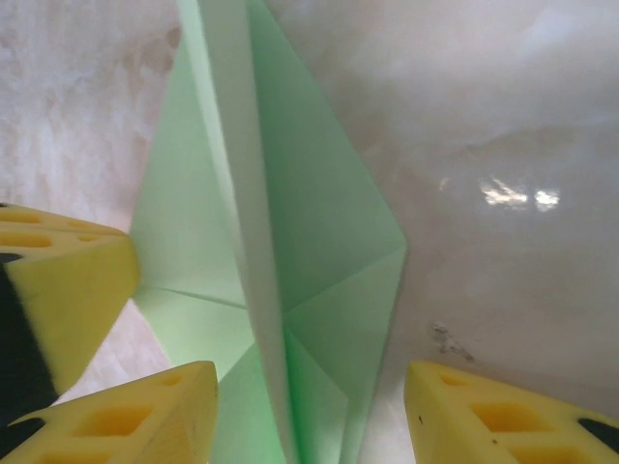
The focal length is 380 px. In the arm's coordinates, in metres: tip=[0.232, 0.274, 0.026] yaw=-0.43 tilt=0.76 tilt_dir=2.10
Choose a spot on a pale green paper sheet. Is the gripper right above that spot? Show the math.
Pale green paper sheet: pixel (214, 304)
Going straight down, the gripper lands at: (350, 358)
Error right in the picture ≈ -0.054 m
Error up in the picture ≈ 0.009 m
Picture right, in the arm's axes = (cos(yaw), sin(yaw)) = (cos(-0.43), sin(-0.43)) = (0.909, -0.417)
Picture up, in the arm's axes = (-sin(yaw), cos(yaw)) = (0.417, 0.909)
Move = error right × picture right + error up × picture up = -0.054 × (0.909, -0.417) + 0.009 × (0.417, 0.909) = (-0.045, 0.031) m
Target = tip + move = (0.232, 0.274) + (-0.045, 0.031) = (0.187, 0.305) m
Length of the move = √((-0.045)² + 0.031²) = 0.055 m
Lined up (within 0.02 m)? 0.055 ≥ 0.02, so no
